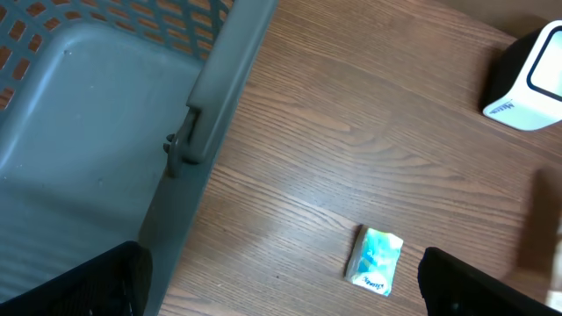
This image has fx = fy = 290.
Question: Determine whether the green packet is wider than 8.9 cm. Write 1 for yes and 0 for no.
Answer: 0

Question: Guess how far the green packet is from the lens. Measure in cm. Roughly is fine.
Answer: Around 35 cm

Question: What distance is the grey basket from the camera at? Measure in cm. Roughly is fine.
Answer: Around 38 cm

